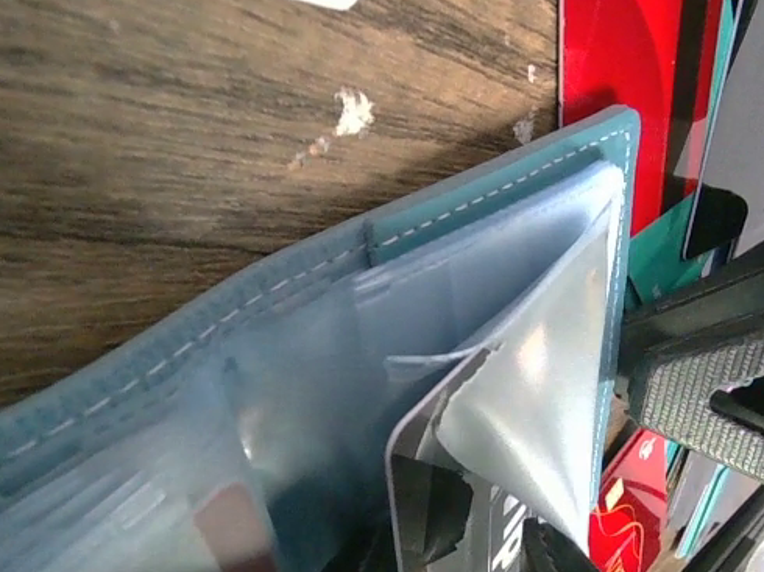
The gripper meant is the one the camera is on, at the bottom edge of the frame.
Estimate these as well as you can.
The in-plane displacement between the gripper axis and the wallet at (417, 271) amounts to 1 cm left and 5 cm up.
